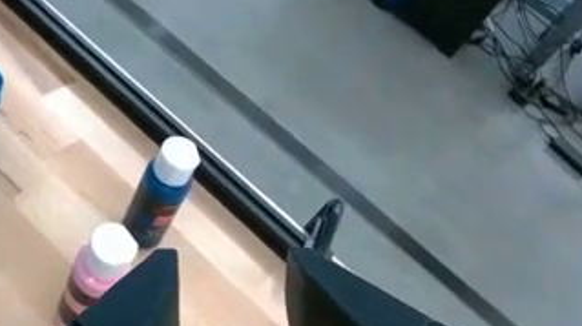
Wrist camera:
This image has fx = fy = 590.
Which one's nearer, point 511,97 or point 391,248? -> point 391,248
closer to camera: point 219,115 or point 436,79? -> point 219,115
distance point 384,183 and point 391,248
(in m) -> 0.26
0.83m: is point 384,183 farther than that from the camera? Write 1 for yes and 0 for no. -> 1
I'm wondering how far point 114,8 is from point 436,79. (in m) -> 1.36
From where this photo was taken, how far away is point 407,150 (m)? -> 2.22
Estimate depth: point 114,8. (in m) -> 1.99
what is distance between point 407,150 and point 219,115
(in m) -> 0.72
